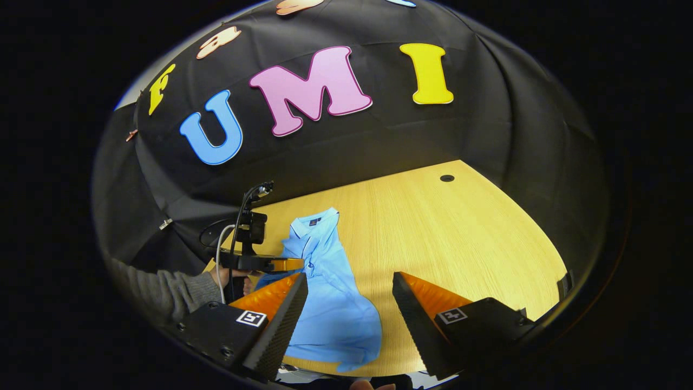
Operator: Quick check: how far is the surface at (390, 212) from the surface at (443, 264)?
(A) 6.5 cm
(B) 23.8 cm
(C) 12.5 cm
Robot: B
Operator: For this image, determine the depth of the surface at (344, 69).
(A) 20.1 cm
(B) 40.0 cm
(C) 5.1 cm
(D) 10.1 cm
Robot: B
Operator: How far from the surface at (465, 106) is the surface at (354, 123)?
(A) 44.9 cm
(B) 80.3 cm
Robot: A
